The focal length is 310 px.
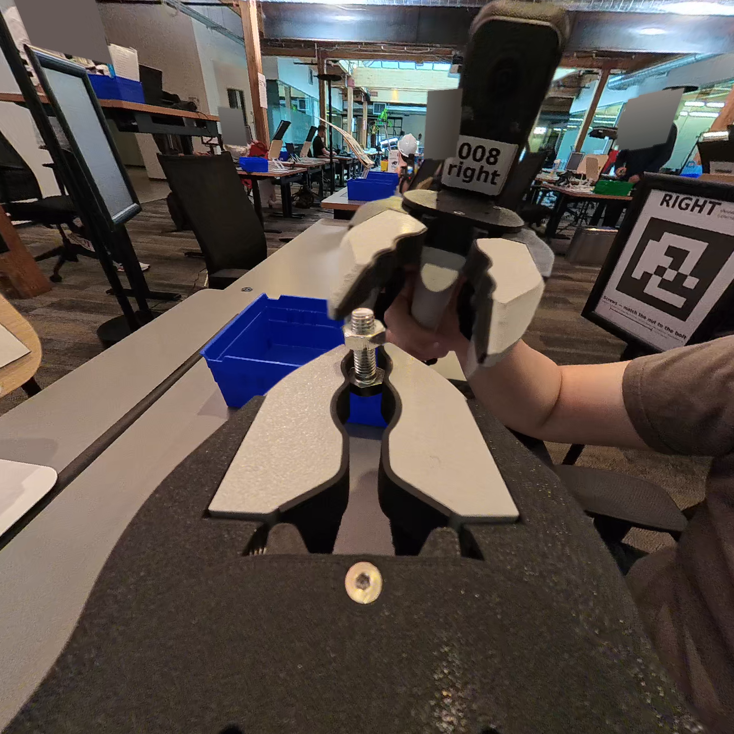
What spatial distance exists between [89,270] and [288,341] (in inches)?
129.57

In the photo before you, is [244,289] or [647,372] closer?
[647,372]

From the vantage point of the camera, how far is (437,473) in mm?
72

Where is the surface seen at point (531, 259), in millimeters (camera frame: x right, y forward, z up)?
(77, 144, 50)

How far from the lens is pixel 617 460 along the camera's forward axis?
1.328 meters

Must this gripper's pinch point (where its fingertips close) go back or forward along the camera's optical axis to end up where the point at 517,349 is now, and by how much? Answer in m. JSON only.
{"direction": "forward", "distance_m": 0.193}

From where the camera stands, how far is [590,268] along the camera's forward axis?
358.7cm

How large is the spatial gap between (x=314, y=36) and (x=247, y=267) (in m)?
5.704

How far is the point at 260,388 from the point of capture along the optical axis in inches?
16.80

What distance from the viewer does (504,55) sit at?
145 mm

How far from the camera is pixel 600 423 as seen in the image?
1.114 ft

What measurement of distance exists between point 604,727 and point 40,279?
134.87 inches

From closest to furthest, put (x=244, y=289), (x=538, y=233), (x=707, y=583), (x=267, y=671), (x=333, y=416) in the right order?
(x=267, y=671) < (x=333, y=416) < (x=707, y=583) < (x=244, y=289) < (x=538, y=233)

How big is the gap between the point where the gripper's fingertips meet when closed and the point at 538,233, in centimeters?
522.5

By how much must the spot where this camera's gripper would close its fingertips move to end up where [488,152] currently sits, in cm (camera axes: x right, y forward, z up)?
(7.2, 3.5, 11.7)

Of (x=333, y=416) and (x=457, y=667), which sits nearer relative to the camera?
(x=457, y=667)

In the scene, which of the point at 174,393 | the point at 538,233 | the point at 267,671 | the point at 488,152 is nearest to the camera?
the point at 267,671

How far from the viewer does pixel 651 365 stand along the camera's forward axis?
315 mm

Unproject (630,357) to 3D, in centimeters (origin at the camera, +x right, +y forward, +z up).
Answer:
(60.7, 70.8, 2.2)

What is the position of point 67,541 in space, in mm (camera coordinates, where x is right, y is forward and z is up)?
(-292, 301, -171)

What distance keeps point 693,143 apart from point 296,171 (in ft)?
19.047

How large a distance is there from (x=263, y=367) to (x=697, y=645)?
50.8cm

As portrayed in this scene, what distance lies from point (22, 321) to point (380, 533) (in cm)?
42.8

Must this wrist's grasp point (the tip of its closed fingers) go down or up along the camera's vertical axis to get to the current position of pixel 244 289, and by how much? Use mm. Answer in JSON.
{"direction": "up", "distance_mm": 220}

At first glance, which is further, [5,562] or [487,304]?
[5,562]

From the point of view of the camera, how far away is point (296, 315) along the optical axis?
58.0 centimetres

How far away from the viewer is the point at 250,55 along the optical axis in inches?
190.87
